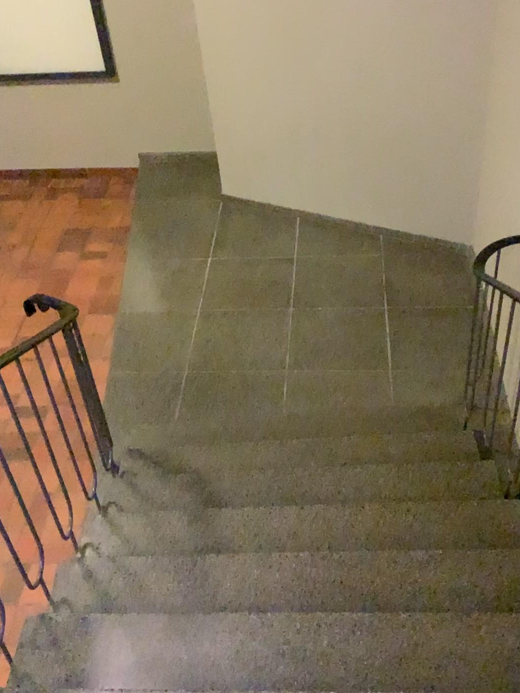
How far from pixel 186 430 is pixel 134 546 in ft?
3.70

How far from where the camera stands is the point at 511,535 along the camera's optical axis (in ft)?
9.17

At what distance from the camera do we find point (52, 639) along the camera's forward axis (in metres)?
2.32

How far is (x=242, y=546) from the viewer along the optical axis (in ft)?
9.33

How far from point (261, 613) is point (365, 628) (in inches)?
12.6

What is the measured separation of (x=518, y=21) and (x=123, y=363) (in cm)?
277

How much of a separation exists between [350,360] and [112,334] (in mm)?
1465

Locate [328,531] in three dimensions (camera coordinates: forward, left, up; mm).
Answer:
(2914, -249, -671)

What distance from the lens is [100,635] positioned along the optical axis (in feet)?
7.68

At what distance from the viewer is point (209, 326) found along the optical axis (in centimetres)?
485

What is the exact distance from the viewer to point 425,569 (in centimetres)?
260

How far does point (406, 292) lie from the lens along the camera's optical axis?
16.2 ft

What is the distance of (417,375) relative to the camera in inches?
170

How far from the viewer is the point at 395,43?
14.5 feet

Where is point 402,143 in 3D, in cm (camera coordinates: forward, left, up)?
(483, -89, 126)

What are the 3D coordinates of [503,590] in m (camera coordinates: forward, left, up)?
(2.44, -0.74, -0.74)
